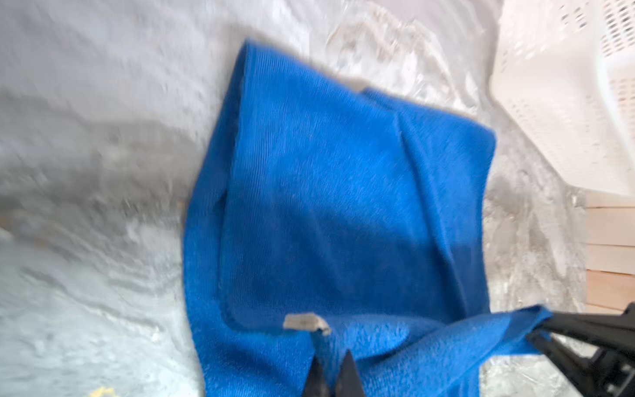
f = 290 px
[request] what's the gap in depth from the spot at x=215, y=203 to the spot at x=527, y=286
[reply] Looks like 21.9 cm.
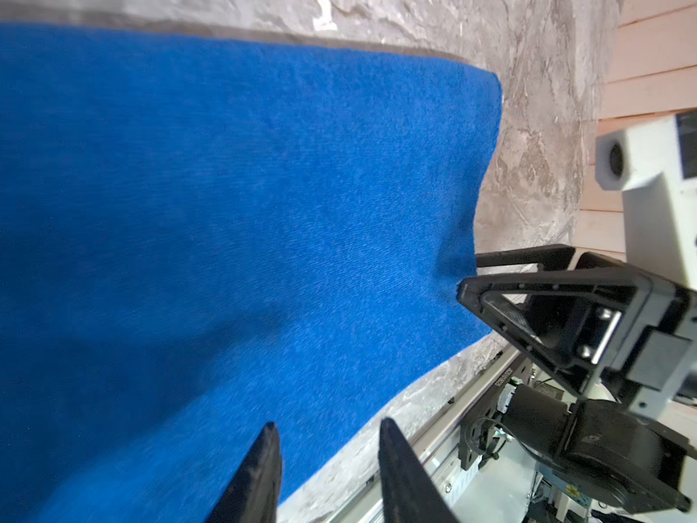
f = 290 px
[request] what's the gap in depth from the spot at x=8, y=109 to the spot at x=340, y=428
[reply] Looks like 9.7 cm.
